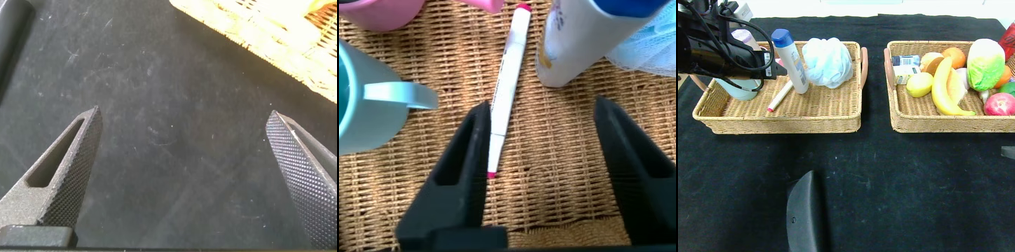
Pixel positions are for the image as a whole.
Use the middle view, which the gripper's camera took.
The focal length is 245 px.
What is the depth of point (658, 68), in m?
0.178
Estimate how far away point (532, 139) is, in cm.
22.3
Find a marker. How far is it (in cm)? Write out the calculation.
Position in the image: (505, 86)
Edge pixels: (495, 88), (515, 92)
Apparent size = sqrt((515 - 495)^2 + (92 - 88)^2) = 20 px
Real size ≈ 1.8 cm
Distance from the camera = focal length * real size / apparent size = 245 * 1.8 / 20 = 22.1 cm
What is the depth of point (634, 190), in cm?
8.1
